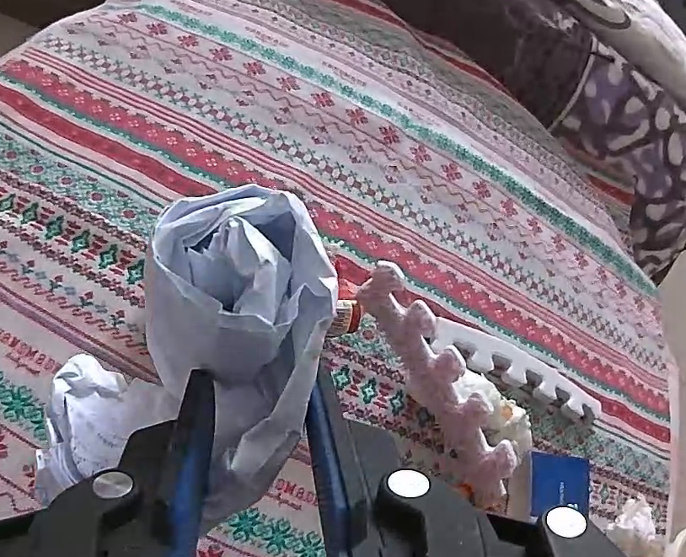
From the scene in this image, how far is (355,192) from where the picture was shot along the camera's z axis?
13.96 inches

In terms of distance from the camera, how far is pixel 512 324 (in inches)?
13.92

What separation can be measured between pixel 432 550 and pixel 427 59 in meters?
0.49

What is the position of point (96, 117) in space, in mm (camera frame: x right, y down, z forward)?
(-159, -106, 301)

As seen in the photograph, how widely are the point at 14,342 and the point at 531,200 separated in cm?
39.7

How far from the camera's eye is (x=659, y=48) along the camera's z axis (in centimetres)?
53.7

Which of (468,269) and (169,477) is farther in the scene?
(468,269)

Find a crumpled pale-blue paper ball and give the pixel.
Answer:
(238, 291)

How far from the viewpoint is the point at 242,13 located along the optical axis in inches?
16.21

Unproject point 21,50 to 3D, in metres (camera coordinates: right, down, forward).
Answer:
(-0.234, -0.172, 0.305)

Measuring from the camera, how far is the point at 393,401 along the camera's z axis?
286 millimetres

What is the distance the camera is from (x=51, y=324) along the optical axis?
0.23 metres

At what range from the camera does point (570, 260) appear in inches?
16.34

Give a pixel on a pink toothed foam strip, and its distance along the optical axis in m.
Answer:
(430,367), 0.262 m

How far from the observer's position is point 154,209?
0.28m

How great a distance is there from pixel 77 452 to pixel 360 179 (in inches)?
11.26

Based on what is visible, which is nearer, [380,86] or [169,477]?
[169,477]

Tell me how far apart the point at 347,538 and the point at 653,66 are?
2.248 ft

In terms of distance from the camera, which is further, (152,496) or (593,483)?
(593,483)

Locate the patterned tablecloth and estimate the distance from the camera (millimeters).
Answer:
(186, 106), 333 millimeters
